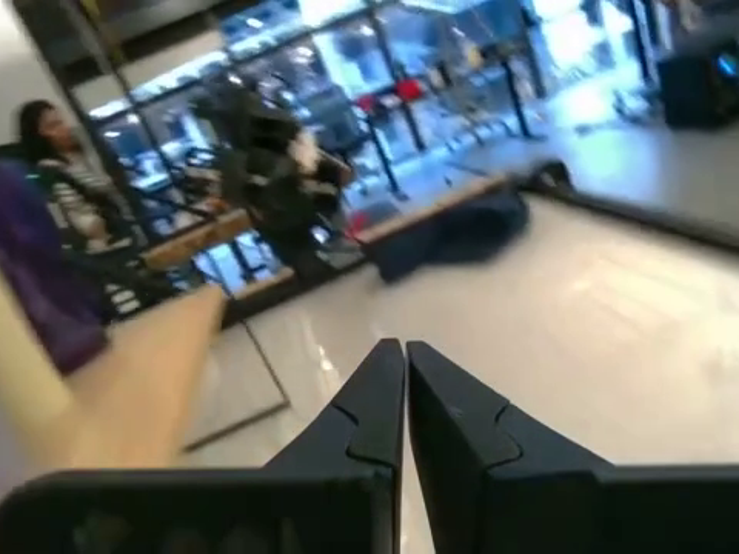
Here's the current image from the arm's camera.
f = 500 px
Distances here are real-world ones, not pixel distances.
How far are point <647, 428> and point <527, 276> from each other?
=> Best guess: 10 in.
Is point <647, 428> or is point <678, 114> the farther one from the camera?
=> The more distant is point <678, 114>.
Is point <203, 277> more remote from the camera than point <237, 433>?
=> yes
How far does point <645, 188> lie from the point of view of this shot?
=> Approximately 112 in.
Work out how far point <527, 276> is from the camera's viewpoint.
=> Estimated at 22 in.
